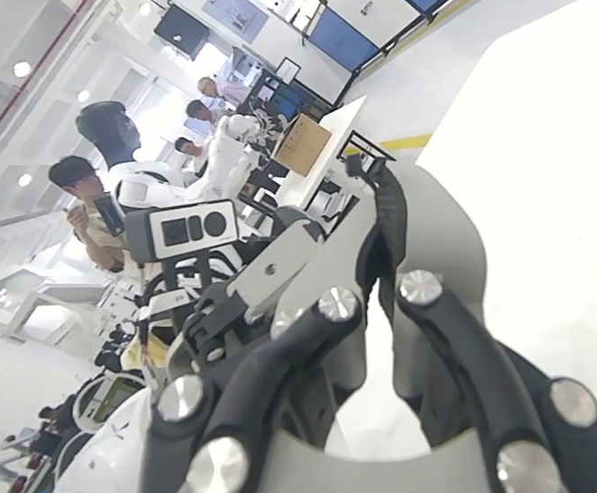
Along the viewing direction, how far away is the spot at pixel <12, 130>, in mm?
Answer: Maybe 4573 mm.
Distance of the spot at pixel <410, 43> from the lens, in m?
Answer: 3.479 m, roughly.
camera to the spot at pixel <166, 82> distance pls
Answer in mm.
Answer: The spot at pixel <166, 82> sits about 4942 mm away.
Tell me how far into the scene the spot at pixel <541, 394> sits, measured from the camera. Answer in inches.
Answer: Roughly 2.7 in.
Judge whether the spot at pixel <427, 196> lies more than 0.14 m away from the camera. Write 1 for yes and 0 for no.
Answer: 0
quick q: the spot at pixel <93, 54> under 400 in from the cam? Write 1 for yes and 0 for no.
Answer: 1
